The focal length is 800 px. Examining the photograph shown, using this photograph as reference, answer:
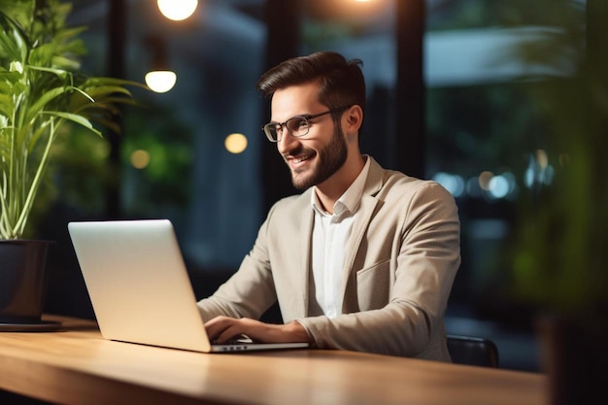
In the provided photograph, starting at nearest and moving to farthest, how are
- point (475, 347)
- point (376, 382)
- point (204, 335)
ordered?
point (376, 382) → point (204, 335) → point (475, 347)

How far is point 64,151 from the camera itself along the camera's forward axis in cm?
469

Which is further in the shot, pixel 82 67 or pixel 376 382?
pixel 82 67

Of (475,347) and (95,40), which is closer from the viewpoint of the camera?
(475,347)

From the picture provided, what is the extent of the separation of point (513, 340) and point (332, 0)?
5.73 feet

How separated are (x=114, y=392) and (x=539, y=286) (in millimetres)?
849

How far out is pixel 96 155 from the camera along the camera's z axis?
460 cm

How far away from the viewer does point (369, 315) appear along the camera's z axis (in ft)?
6.57

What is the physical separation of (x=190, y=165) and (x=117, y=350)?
100 inches

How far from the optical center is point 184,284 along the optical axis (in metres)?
1.72

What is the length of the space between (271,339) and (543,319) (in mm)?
1058

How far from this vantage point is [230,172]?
4105 mm

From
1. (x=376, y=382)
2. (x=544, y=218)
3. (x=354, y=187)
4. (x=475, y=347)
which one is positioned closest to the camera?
(x=544, y=218)

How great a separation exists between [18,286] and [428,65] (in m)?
1.89

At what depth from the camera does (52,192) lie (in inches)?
185

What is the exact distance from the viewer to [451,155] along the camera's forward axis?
3338 mm

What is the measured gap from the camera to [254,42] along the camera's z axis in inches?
158

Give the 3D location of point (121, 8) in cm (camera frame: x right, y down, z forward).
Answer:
(-105, -112, 461)

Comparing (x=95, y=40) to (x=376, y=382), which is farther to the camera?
(x=95, y=40)

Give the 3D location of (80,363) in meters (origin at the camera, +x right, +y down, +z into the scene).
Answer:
(-0.45, 0.33, 1.62)

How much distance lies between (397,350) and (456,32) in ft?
5.62

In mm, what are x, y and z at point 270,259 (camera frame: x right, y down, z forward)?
(-113, 194, 2707)

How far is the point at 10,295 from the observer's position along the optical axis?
2.40m
